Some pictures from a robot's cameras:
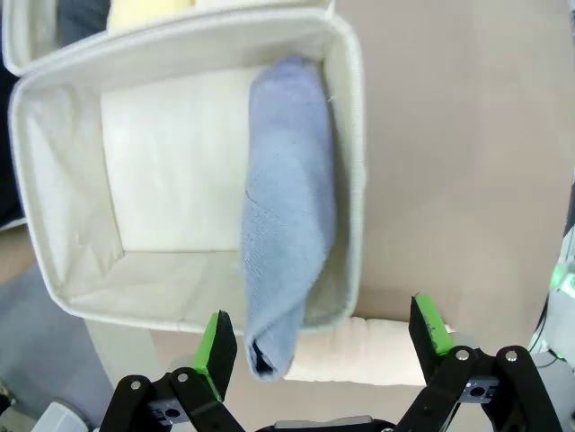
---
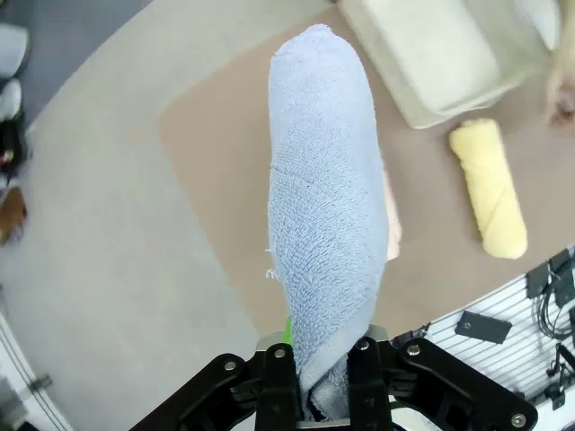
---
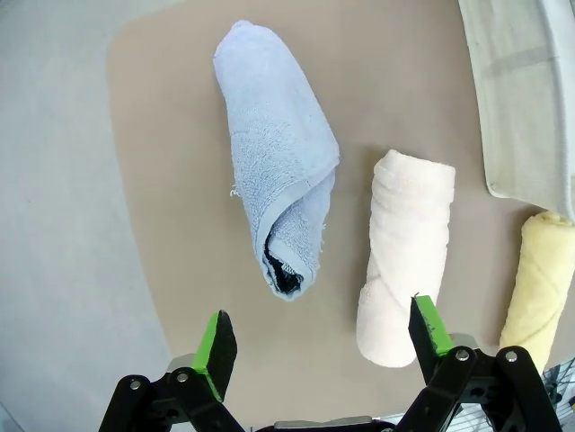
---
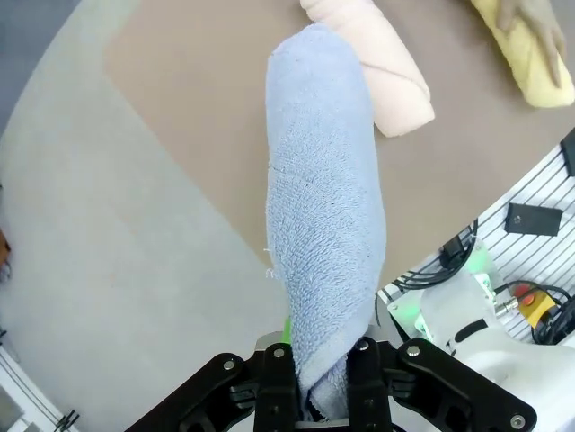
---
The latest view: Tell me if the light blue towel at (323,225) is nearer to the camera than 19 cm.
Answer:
yep
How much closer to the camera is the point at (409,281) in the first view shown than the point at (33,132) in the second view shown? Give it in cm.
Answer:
141.8 cm
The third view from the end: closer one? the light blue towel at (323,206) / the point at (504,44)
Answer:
the light blue towel at (323,206)
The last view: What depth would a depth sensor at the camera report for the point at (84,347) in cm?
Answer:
183.8 cm
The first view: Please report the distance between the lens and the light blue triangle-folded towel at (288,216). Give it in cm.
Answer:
22.2 cm
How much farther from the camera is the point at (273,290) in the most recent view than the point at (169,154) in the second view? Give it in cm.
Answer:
88.3 cm
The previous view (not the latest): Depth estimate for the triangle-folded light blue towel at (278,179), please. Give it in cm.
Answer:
18.1 cm
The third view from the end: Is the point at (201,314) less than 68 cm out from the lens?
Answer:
nope
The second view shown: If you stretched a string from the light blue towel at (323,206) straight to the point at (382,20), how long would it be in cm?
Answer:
50.5 cm
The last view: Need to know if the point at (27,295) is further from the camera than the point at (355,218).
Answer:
yep
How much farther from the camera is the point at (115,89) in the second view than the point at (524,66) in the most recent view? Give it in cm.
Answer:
125.2 cm
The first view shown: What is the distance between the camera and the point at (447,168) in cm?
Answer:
32.4 cm
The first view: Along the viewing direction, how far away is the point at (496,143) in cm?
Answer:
30.8 cm
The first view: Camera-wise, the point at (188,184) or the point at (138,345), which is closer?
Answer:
the point at (188,184)
